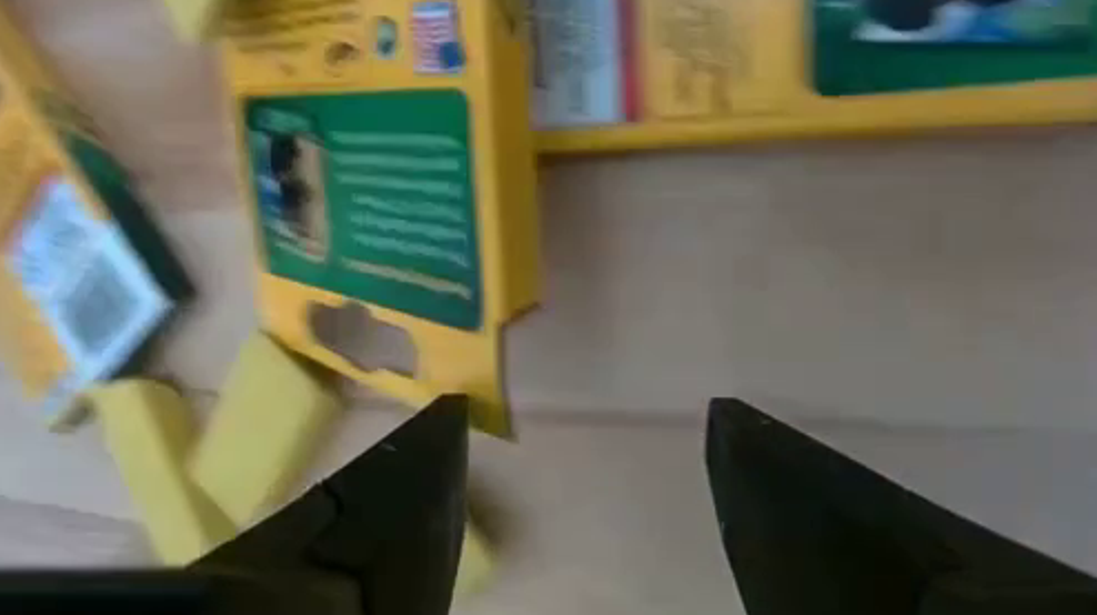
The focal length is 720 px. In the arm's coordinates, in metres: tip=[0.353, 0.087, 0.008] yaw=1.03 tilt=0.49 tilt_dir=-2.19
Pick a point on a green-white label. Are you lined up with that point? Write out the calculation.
Green-white label: at (358, 156)
Spot straight below the gripper: (629, 381)
Offset right in the picture ≈ -0.038 m
Offset up in the picture ≈ 0.039 m
Picture right, in the arm's axes = (cos(yaw), sin(yaw)) = (cos(1.03), sin(1.03)) = (0.515, 0.857)
Picture up, in the arm's axes = (-sin(yaw), cos(yaw)) = (-0.857, 0.515)
Move = offset right × picture right + offset up × picture up = -0.038 × (0.515, 0.857) + 0.039 × (-0.857, 0.515) = (-0.053, -0.012) m
Goal = tip + move = (0.353, 0.087) + (-0.053, -0.012) = (0.300, 0.075) m
Length of the move = √((-0.053)² + (-0.012)²) = 0.054 m
Lined up (within 0.02 m)? 0.054 ≥ 0.02, so no
